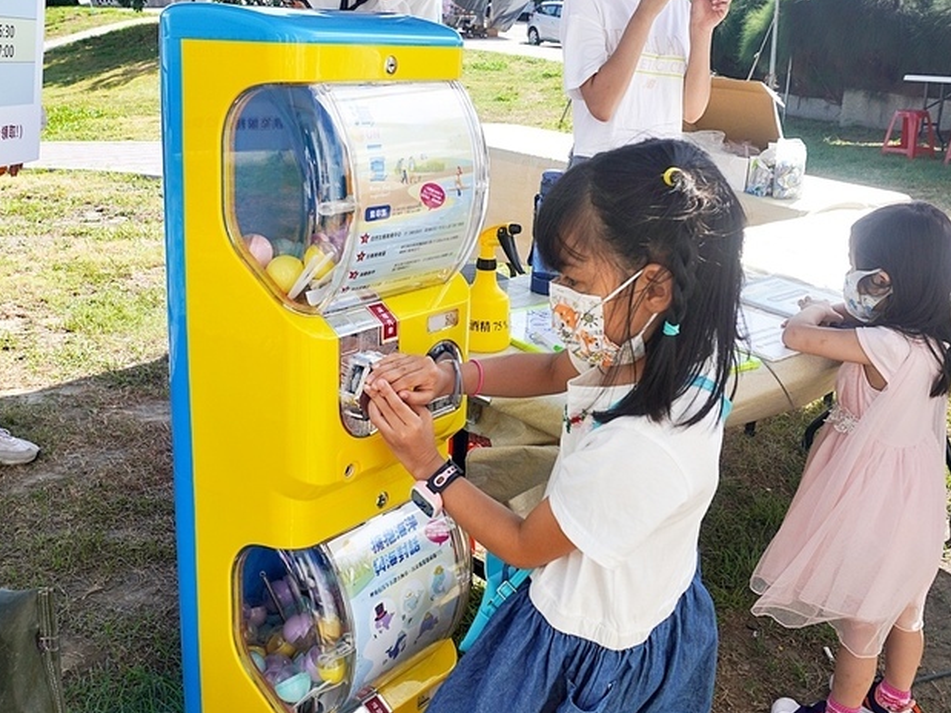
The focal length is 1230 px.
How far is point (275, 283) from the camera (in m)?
1.553
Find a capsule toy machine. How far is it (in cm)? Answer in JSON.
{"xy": [311, 475], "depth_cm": 156.2}
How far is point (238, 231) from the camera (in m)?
1.572
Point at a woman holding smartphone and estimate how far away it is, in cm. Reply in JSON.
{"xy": [641, 19], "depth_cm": 233.5}
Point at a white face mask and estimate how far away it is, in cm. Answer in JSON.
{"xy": [590, 326], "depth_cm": 155.4}
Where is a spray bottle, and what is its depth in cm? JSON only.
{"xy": [490, 291], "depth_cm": 209.0}
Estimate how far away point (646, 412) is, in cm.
149.9
